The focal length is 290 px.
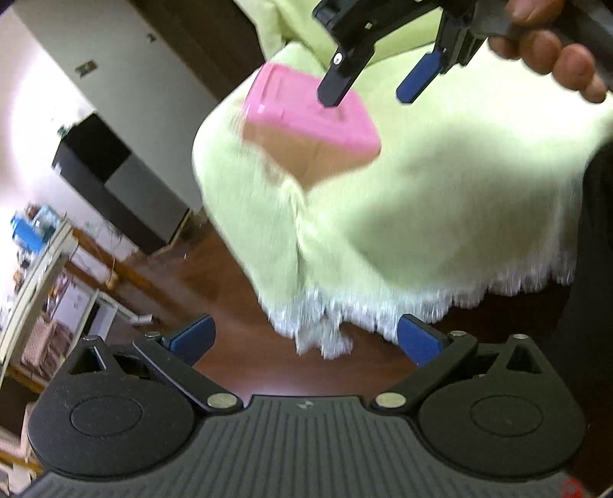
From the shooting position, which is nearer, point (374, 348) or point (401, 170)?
point (401, 170)

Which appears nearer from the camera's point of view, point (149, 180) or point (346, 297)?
point (346, 297)

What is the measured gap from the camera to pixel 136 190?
1361mm

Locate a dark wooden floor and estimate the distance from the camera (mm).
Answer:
(238, 283), 1086 mm

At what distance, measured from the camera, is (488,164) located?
0.252 metres

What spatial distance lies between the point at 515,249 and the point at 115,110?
6.276ft

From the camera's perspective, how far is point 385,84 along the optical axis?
49.0 centimetres

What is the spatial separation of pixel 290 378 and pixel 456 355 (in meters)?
0.694

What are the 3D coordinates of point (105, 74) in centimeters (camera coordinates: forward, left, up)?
(119.9, 128.1, 110.2)

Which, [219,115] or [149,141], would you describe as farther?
[149,141]

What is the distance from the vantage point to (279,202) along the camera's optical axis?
12.92 inches

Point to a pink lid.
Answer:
(306,107)

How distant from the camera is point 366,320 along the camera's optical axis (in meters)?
0.335

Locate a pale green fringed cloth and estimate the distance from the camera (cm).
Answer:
(440, 214), 28.1 cm

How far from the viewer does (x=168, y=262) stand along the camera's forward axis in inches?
65.54

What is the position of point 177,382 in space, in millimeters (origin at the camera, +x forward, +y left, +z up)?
(65, 35, -36)

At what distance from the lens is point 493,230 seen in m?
0.269

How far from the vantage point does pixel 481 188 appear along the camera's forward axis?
10.15 inches

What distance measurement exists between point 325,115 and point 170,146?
5.331 feet

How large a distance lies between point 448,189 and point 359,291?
151 mm
